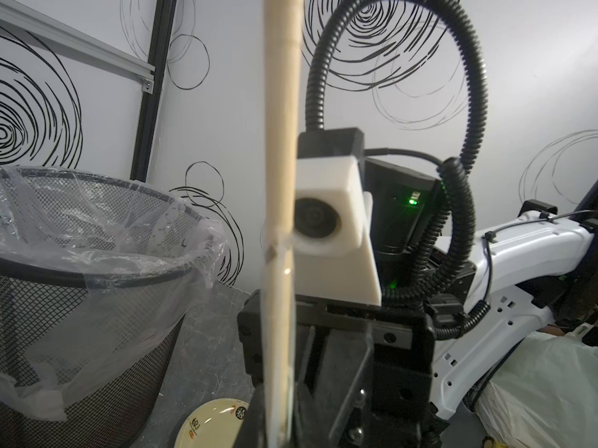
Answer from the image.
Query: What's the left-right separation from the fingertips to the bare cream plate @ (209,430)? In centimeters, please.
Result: Left 10.3 centimeters.
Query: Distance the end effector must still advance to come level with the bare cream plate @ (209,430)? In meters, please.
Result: 0.169 meters.
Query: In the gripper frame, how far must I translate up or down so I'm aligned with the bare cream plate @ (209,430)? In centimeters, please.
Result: Down 31.8 centimeters.
